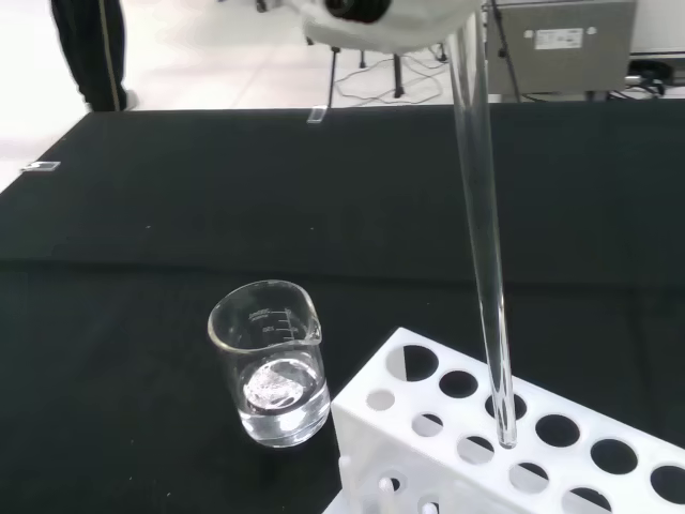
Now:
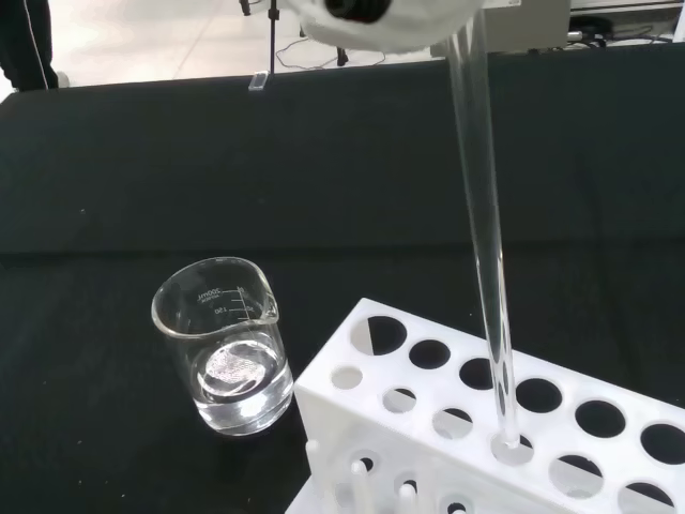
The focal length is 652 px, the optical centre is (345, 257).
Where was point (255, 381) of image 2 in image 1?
[293, 398]
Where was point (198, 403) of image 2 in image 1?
[242, 413]
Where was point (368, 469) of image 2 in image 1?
[395, 489]
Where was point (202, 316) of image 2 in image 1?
[252, 333]
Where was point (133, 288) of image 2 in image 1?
[189, 303]
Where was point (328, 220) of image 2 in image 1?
[373, 250]
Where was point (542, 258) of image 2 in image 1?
[577, 301]
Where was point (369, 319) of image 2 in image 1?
[405, 347]
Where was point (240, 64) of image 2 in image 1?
[300, 91]
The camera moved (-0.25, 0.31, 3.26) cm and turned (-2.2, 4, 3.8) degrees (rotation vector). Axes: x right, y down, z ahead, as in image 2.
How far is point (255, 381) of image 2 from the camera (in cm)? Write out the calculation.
Same point in image 1: (293, 398)
Lens distortion: small
Corrected for the turn = (293, 398) rotated by (2.2, -4, -3.8) degrees = (256, 378)
Disparity in y = 378 − 381 = -3 px, too small to triangulate
Estimated depth ≈ 40.0 cm
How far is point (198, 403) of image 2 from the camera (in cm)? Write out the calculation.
Same point in image 1: (242, 413)
Lens distortion: small
Corrected for the turn = (242, 413) rotated by (2.2, -4, -3.8) degrees = (206, 397)
Disparity in x = 206 − 198 = 8 px, too small to triangulate
Estimated depth ≈ 40.8 cm
